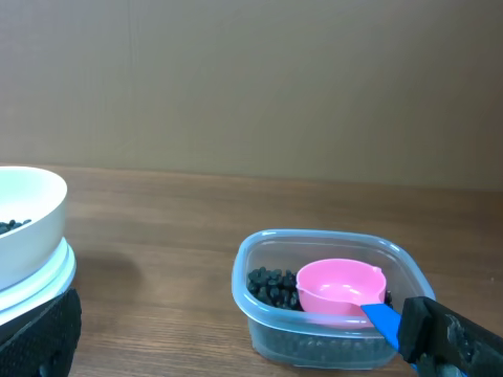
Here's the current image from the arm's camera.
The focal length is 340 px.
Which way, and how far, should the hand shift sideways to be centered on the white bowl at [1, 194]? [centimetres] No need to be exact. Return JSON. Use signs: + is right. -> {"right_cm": -27}
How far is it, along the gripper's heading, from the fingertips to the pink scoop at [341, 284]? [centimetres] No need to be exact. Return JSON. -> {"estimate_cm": 17}
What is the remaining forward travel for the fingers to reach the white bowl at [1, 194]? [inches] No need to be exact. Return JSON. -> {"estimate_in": 10}
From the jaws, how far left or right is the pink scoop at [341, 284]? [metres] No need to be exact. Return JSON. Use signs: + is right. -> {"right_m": 0.09}
